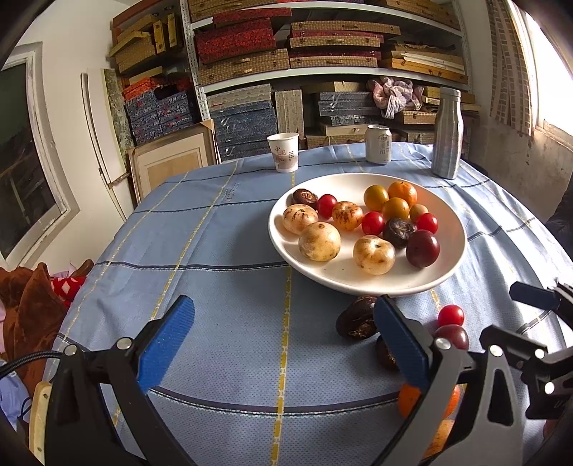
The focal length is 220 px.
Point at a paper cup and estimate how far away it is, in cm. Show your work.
Pixel: (283, 144)
Edge pixels: (271, 152), (298, 152)
Apparent size = 298 - 271 = 27 px
Physical size ≈ 6.0 cm
Distance = focal length × physical size / apparent size = 220 × 6.0 / 27 = 48.9 cm
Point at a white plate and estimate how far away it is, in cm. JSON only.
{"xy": [341, 274], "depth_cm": 22.2}
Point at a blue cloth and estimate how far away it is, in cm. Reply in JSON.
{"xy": [196, 238], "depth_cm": 32.8}
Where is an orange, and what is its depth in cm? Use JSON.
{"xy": [403, 190], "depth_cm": 27.8}
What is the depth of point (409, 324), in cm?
7.8
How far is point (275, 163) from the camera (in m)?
0.497
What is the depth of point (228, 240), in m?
0.312
